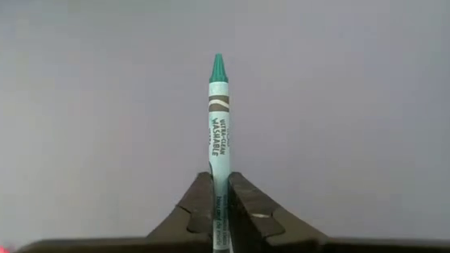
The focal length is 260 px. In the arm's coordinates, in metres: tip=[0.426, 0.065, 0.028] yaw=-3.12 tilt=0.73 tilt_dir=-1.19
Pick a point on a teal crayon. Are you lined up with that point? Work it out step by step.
Teal crayon: pixel (218, 121)
Where the gripper would land if lowered straight down: (233, 196)
Error right in the image ~ 0.003 m
Error up in the image ~ 0.025 m
Image right, in the arm's axes = (cos(yaw), sin(yaw)) = (cos(-3.12), sin(-3.12)) = (-1.000, -0.022)
Image up, in the arm's axes = (-sin(yaw), cos(yaw)) = (0.022, -1.000)
Move = error right * image right + error up * image up = 0.003 * (-1.000, -0.022) + 0.025 * (0.022, -1.000) = (-0.002, -0.025) m
Target = tip + move = (0.426, 0.065) + (-0.002, -0.025) = (0.424, 0.040) m
Distance to move = sqrt((-0.002)**2 + (-0.025)**2) = 0.025 m
Lined up (within 0.02 m)? 0.025 >= 0.02, so no
